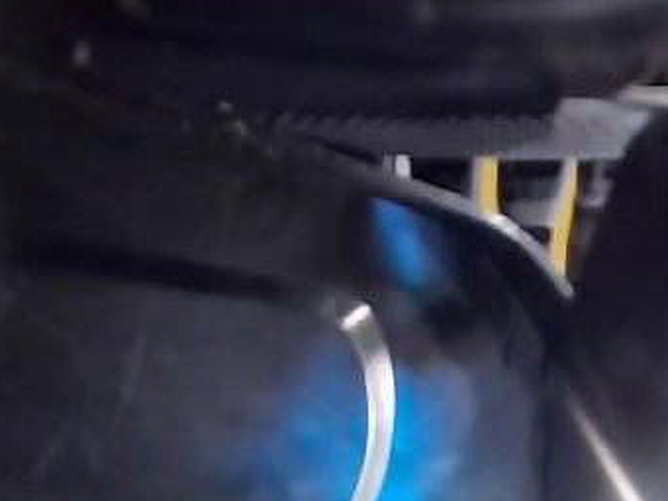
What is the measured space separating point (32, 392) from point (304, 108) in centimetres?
4.7

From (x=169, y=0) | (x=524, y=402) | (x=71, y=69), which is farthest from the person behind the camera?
(x=524, y=402)

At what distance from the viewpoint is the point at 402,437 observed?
97 mm

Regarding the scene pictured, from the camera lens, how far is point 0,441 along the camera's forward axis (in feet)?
0.246

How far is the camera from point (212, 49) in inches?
2.31

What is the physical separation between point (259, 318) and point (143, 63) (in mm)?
37

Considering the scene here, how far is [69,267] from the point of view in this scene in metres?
0.078

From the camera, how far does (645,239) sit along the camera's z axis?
0.183 feet

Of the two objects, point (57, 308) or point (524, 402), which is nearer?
point (57, 308)

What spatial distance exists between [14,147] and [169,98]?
2.1cm

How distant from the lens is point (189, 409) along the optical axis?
8.1cm

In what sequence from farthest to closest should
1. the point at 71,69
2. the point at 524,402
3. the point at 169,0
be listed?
the point at 524,402 > the point at 71,69 > the point at 169,0

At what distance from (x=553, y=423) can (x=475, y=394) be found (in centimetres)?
2.4

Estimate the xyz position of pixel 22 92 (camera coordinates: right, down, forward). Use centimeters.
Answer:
(-3.3, -1.7, 7.6)

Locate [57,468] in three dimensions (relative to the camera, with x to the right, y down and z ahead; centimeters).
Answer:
(-3.3, 2.7, 7.7)

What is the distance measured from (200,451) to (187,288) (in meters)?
0.022

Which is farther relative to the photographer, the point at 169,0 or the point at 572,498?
the point at 572,498

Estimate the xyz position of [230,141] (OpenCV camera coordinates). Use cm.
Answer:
(-1.2, -1.3, 8.1)

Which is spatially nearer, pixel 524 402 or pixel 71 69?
pixel 71 69

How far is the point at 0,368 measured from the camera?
0.075 metres

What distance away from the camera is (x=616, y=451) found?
0.068m

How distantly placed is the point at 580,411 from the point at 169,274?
2.20 inches

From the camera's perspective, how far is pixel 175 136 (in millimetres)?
80
